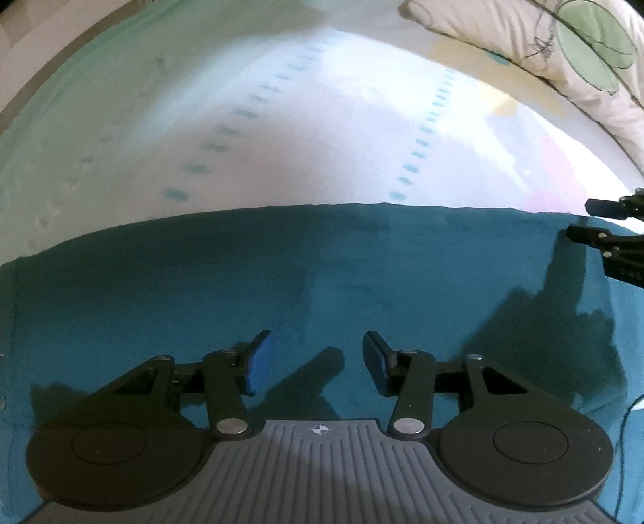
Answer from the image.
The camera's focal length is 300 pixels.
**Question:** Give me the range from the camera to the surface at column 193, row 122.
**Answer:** 9.3 inches.

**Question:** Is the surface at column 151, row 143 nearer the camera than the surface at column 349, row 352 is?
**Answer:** No.

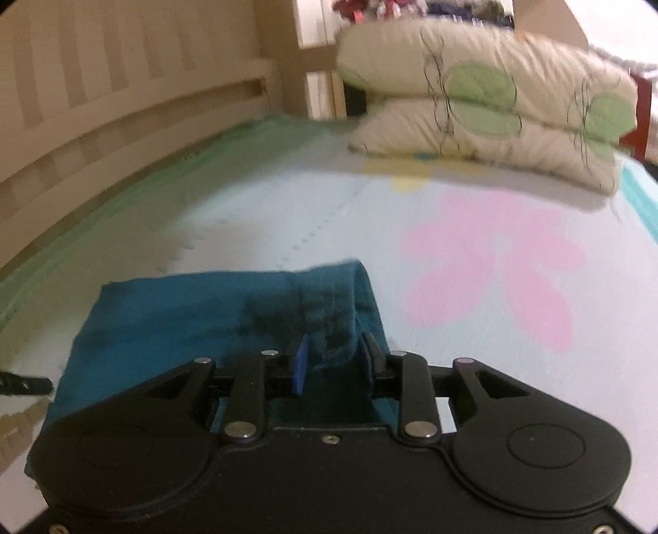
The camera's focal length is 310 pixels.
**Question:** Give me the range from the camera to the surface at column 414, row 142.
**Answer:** 20.7 inches.

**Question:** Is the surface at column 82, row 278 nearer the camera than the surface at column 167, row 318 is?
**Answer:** No.

